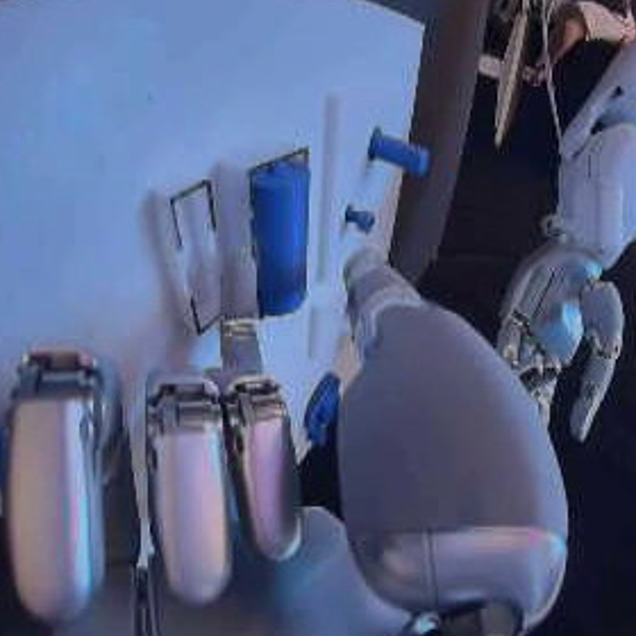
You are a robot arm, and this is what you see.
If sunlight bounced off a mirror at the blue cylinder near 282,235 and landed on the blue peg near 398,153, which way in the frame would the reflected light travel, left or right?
right
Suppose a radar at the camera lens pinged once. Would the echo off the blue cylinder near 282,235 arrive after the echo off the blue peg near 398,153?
no
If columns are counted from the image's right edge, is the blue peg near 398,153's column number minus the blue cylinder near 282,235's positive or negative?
negative
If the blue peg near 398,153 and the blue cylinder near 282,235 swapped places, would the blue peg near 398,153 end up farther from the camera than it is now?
no
